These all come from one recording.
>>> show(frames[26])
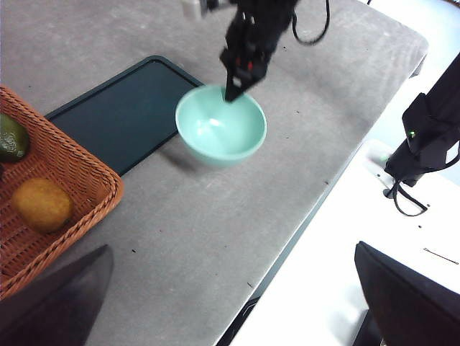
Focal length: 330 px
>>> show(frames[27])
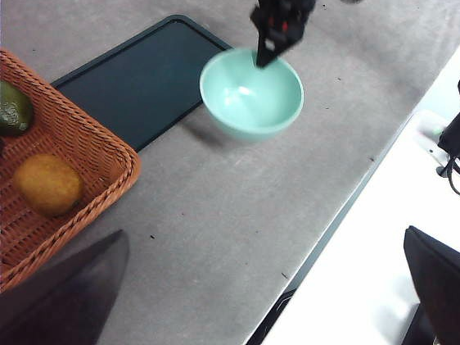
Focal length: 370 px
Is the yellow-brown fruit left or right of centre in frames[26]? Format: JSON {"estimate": "left"}
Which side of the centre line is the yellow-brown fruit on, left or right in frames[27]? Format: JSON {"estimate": "left"}
